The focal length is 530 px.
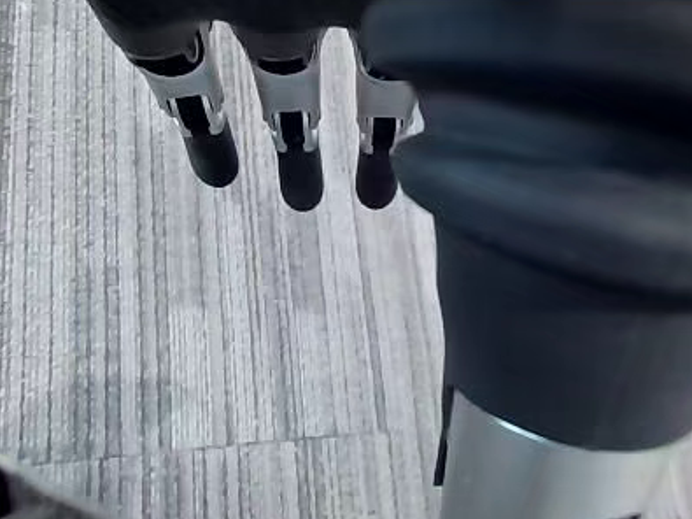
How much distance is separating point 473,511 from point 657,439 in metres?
0.031

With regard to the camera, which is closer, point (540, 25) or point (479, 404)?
point (540, 25)

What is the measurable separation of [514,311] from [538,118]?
0.99 inches

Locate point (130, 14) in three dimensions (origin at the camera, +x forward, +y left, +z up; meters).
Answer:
(0.089, 0.034, 0.038)

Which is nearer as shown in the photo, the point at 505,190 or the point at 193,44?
the point at 505,190

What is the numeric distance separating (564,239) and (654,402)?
2.9 centimetres

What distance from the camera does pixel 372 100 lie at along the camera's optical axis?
0.136 meters

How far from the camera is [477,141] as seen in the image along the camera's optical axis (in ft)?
0.199

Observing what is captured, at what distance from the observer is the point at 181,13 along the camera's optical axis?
8.6cm

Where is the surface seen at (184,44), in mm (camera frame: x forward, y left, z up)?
(113, 32, 43)

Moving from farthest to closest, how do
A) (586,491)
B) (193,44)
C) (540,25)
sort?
1. (193,44)
2. (586,491)
3. (540,25)

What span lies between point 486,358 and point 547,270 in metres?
0.017

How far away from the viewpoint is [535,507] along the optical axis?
0.077 metres

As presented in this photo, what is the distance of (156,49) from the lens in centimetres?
10.8

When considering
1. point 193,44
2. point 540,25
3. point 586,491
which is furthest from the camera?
point 193,44

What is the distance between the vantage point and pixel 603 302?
61 millimetres

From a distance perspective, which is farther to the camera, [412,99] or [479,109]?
[412,99]

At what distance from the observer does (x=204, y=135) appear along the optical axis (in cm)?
15.9

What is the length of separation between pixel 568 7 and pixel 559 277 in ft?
0.098

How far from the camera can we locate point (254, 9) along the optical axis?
0.079 metres

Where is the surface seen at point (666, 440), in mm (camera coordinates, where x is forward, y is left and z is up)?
(73, -47, -27)

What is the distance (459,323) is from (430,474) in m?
0.425

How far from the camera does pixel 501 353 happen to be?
0.070 metres
